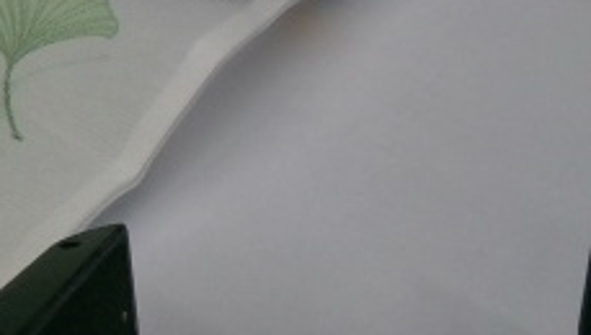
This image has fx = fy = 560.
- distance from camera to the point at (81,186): 15.9 cm.
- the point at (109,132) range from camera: 17.4 cm.
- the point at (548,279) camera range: 16.7 cm.
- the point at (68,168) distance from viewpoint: 16.3 cm.
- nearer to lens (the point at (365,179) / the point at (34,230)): The point at (34,230).
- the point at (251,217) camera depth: 17.0 cm.
